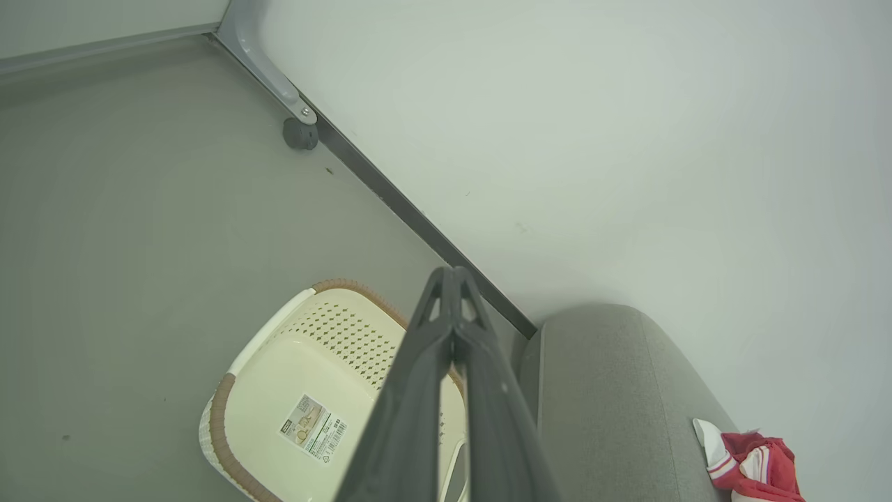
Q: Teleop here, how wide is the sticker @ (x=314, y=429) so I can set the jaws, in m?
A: Around 0.080 m across.
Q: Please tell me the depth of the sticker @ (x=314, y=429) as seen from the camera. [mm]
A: The sticker @ (x=314, y=429) sits about 453 mm away.
